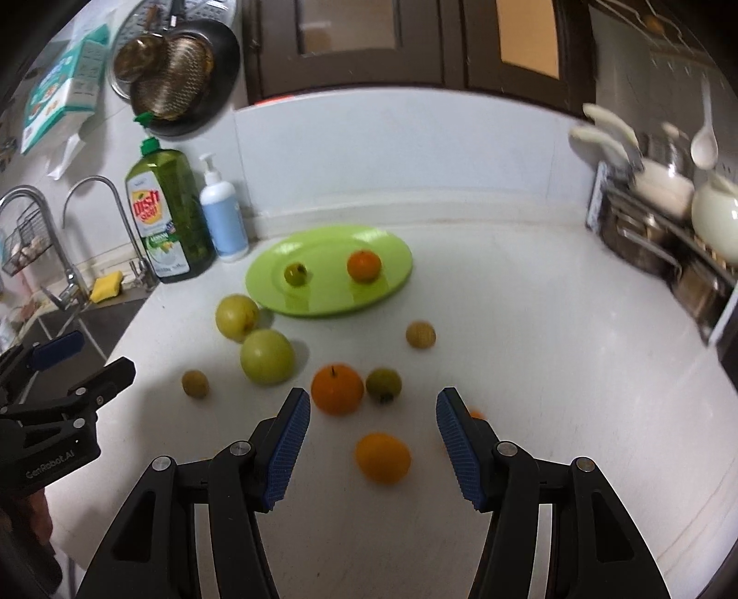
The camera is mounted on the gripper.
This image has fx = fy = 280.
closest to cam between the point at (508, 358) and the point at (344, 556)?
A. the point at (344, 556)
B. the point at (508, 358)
A.
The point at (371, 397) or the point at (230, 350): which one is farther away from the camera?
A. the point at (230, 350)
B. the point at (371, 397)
A.
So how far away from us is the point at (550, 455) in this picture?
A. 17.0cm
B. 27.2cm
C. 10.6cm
A.
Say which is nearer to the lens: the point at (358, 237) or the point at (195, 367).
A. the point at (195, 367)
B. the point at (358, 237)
A.
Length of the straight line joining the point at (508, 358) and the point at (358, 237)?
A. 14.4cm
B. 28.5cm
B.
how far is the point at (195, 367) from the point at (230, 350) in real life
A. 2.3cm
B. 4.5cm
B.
